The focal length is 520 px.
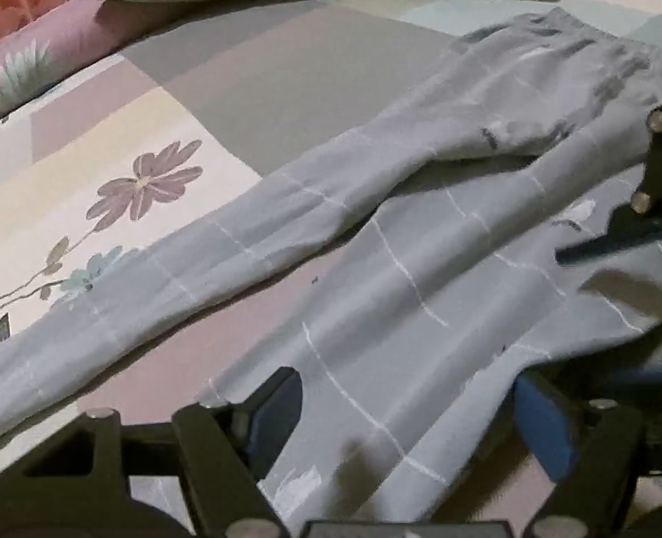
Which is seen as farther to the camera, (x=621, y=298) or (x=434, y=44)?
(x=434, y=44)

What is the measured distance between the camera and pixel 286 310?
258 mm

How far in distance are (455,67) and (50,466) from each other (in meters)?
0.378

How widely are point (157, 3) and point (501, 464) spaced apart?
0.856 metres

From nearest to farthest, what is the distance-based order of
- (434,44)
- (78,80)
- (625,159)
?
(625,159) → (434,44) → (78,80)

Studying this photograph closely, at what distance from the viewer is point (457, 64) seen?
373mm

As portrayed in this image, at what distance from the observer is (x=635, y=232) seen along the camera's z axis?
0.156 meters

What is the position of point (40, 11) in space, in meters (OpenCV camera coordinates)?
(-1.327, -1.101, 1.851)

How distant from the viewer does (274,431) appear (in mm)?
125

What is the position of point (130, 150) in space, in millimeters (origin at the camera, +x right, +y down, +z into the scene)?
(-189, -108, 455)

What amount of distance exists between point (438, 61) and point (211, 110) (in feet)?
0.690

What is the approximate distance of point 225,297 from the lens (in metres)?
0.273

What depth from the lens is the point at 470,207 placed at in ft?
0.867

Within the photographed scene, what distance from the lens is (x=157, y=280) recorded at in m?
0.285

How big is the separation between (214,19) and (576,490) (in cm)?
78.3

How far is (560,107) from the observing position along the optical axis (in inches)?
11.48

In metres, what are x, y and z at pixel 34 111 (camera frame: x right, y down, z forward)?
(-0.451, -0.226, 0.668)

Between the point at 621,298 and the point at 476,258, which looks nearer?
the point at 621,298

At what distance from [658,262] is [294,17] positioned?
1.785 feet

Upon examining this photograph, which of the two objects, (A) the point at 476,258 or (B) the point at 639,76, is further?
(B) the point at 639,76

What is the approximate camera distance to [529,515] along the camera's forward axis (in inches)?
6.14

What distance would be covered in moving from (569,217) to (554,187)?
17mm

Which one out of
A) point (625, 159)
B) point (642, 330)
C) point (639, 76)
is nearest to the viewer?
point (642, 330)
